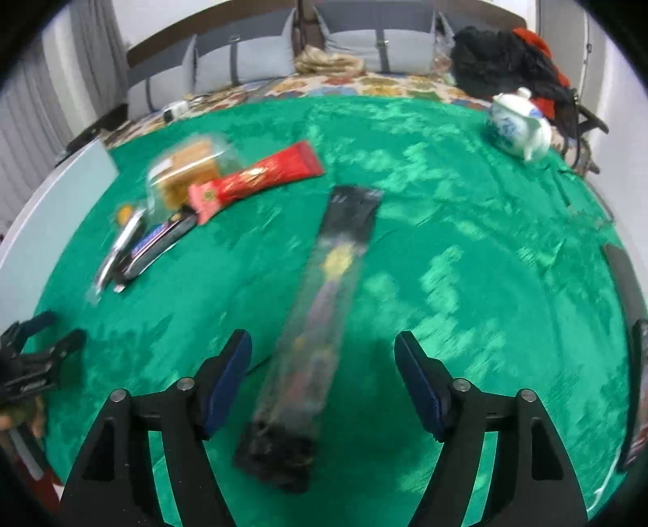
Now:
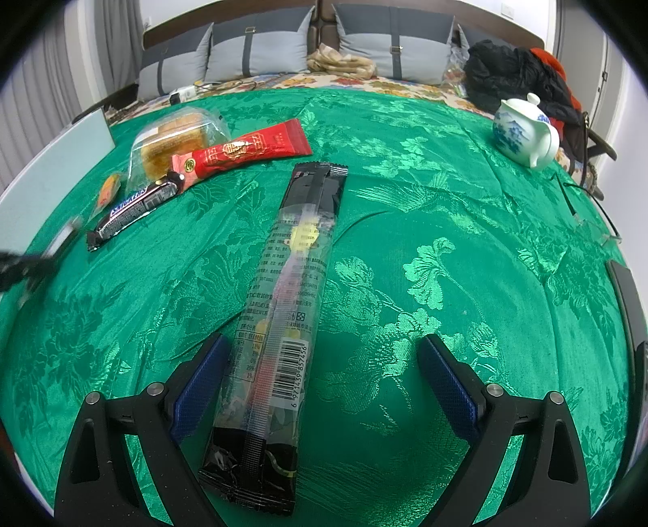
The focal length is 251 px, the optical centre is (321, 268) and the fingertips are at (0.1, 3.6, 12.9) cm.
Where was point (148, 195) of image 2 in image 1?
[171, 228]
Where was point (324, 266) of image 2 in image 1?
[354, 284]
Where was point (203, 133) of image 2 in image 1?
[218, 163]
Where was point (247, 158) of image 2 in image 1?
[265, 185]
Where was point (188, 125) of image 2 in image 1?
[201, 156]
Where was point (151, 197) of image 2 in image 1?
[174, 230]
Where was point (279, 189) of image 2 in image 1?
[301, 213]
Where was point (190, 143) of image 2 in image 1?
[206, 173]
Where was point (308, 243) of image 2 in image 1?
[343, 266]
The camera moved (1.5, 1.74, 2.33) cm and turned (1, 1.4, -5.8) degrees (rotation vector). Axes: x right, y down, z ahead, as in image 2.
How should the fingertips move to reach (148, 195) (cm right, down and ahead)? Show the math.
Same point in image 1: (171, 228)
Lens distortion: too large to triangulate
Estimated depth: about 17.8 cm
Right of the camera: about -15.5 cm
Down from the camera: about -6.6 cm
Offset = (right, down, depth) - fingertips = (-15.5, -6.6, 17.8) - (0.1, 3.6, 12.9) = (-15.6, -10.2, 4.9) cm
Would closing now pinch that exact spot? no
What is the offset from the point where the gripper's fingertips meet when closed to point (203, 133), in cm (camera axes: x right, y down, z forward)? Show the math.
Same point in image 1: (218, 163)
Lens distortion: too large to triangulate
Estimated depth: about 19.7 cm
Right of the camera: about -11.4 cm
Down from the camera: about -13.1 cm
Offset = (right, down, depth) - fingertips = (-11.4, -13.1, 19.7) - (0.1, 3.6, 12.9) = (-11.5, -16.7, 6.8) cm
Would closing now pinch that exact spot? no
